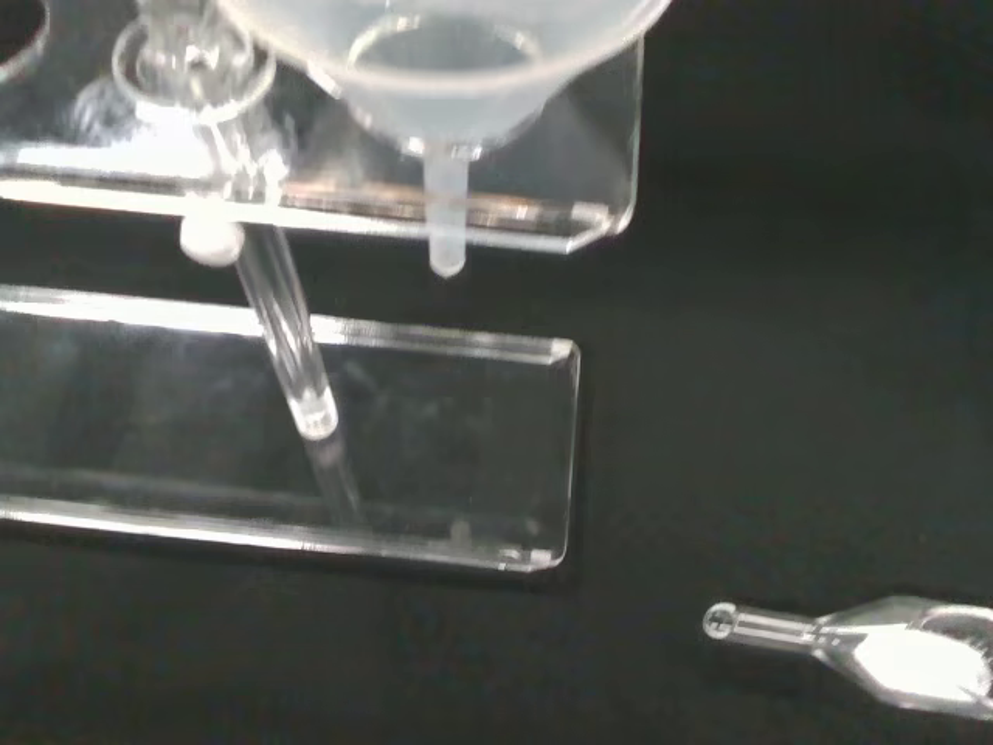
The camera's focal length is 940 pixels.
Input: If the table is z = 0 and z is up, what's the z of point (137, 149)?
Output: 18.2 centimetres
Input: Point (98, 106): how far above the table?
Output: 18.3 centimetres
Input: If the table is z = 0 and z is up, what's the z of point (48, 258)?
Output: 0.0 centimetres
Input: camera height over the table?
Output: 33.3 centimetres
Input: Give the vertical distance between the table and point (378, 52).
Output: 20.4 centimetres
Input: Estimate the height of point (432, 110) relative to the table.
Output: 20.8 centimetres
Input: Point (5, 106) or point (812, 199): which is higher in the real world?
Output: point (5, 106)
